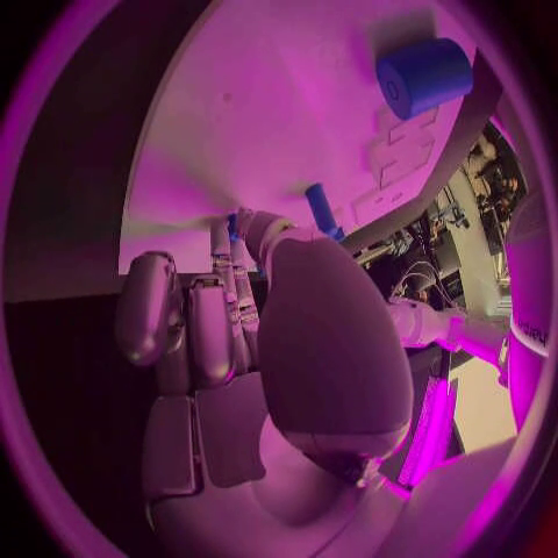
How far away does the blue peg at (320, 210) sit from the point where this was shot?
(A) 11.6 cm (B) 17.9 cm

A

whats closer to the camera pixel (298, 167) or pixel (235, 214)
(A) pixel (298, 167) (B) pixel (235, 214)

A

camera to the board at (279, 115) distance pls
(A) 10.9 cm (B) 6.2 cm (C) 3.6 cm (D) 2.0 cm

B

